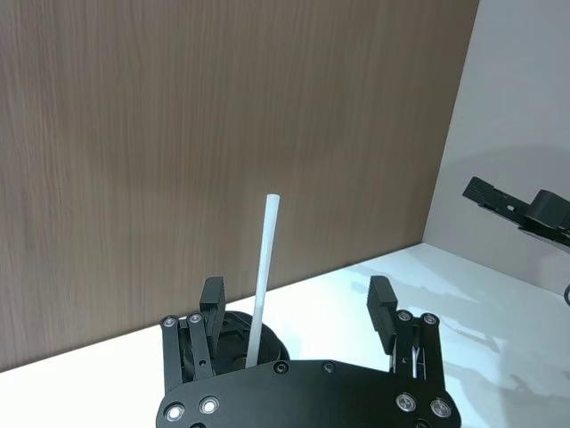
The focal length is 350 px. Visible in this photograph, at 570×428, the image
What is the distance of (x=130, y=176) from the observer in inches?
14.13

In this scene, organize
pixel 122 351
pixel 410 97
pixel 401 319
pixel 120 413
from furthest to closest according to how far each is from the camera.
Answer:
pixel 410 97 > pixel 122 351 > pixel 120 413 > pixel 401 319

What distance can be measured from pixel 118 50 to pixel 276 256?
0.336 m

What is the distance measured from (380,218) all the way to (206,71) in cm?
44.8

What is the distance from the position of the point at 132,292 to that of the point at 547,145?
0.734 metres

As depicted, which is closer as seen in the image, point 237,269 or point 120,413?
point 120,413

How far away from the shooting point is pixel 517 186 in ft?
2.249

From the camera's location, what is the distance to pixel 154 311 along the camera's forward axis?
1.402 ft

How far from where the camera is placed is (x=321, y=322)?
1.569 ft

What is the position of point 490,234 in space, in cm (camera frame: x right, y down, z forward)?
(43.6, 3.8, 73.7)

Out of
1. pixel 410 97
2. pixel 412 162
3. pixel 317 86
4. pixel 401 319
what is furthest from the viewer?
pixel 412 162

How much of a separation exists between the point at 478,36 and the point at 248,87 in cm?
54.4

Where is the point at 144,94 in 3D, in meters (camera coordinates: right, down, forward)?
(-0.137, -0.119, 0.342)

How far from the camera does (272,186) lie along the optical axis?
48.9 centimetres

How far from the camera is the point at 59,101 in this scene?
29.9 cm

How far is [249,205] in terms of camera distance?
472 mm

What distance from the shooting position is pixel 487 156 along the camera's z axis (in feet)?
2.332

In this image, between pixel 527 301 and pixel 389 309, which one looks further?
pixel 527 301

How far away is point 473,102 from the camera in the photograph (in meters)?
0.710

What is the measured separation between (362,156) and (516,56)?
36.5 cm

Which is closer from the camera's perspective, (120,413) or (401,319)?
(401,319)

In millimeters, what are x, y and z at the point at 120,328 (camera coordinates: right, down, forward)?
(-190, 131, 405)

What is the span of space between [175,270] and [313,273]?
0.259 m
